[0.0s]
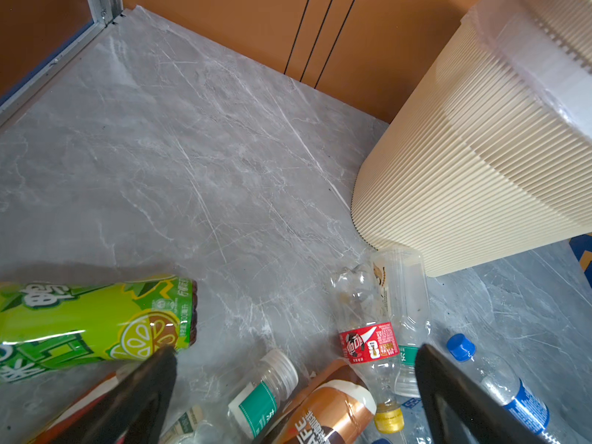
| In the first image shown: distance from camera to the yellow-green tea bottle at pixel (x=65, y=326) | 0.180 m |
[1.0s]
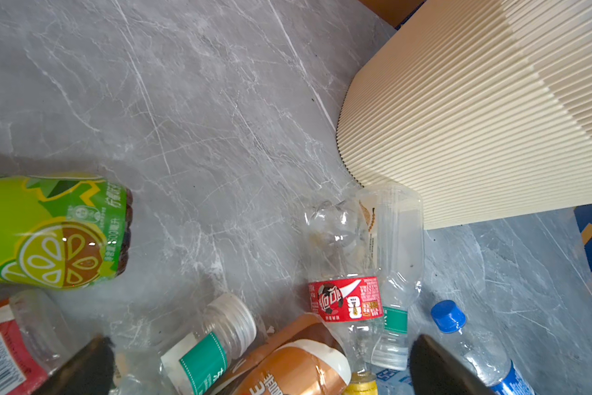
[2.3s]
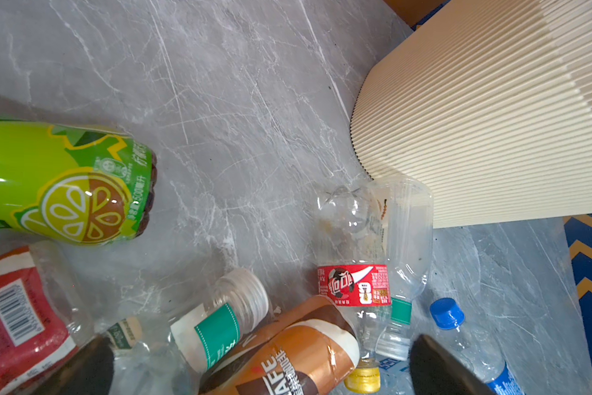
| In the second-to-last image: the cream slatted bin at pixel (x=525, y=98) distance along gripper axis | 0.163 m |
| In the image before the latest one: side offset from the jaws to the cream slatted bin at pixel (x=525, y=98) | 0.195 m to the right |
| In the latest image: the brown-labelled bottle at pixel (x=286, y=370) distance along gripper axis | 0.065 m |
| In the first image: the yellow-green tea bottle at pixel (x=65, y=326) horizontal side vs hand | left |
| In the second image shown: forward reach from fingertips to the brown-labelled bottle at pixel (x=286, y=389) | 0.063 m |
